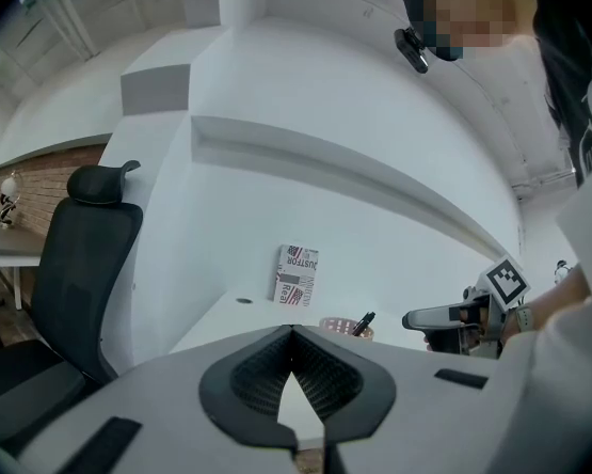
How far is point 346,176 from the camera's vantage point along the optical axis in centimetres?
84.1

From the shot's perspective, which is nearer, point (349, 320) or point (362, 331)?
point (362, 331)

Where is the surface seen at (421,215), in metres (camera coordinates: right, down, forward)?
(0.867, -0.156, 0.954)

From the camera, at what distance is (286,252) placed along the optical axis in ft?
2.273

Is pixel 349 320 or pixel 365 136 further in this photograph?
pixel 365 136

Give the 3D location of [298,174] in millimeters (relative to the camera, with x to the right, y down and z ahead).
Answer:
(12, -313, 779)

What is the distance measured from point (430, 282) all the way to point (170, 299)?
153.9 cm

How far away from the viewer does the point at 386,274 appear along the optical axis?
83.1 centimetres

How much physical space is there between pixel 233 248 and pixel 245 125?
54.7cm

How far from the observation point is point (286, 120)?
629 mm

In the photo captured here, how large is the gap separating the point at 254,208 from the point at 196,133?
1.589ft

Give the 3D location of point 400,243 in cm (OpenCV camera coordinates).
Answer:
(62.8, 3.8, 87.7)

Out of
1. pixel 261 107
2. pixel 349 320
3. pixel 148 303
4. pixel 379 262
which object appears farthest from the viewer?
pixel 379 262

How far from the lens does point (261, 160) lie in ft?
2.451

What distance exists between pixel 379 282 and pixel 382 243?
21.4cm

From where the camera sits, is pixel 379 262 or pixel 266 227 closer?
pixel 266 227

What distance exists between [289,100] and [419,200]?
3.328 ft

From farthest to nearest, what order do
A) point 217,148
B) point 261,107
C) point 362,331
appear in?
point 217,148, point 261,107, point 362,331

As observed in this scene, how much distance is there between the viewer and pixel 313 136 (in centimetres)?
64.6

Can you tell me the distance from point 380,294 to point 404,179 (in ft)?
2.151

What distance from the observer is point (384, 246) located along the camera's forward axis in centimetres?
84.6

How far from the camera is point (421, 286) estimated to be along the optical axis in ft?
2.927

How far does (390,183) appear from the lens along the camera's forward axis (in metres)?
0.868
